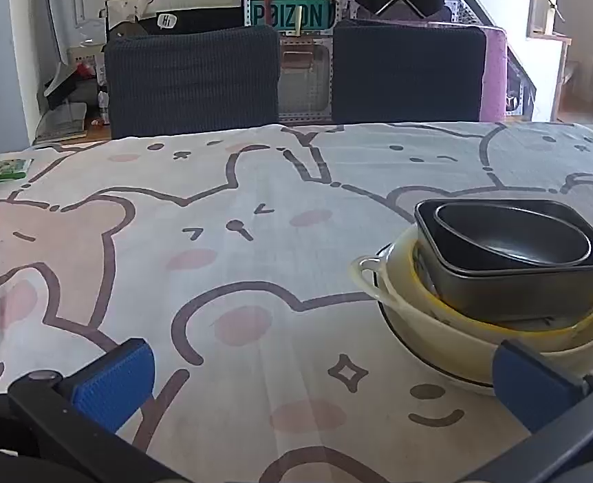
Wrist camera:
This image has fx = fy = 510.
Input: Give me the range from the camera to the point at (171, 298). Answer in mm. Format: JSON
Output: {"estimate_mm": 425}
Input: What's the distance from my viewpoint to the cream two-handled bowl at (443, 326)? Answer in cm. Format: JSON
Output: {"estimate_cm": 29.7}
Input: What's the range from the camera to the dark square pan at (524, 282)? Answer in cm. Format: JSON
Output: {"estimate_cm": 28.9}
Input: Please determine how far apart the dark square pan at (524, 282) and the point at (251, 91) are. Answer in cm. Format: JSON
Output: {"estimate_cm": 92.1}
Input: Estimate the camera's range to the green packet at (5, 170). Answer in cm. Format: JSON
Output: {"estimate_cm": 65.8}
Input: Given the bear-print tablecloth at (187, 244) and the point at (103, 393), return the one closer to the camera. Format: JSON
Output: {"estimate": "point at (103, 393)"}
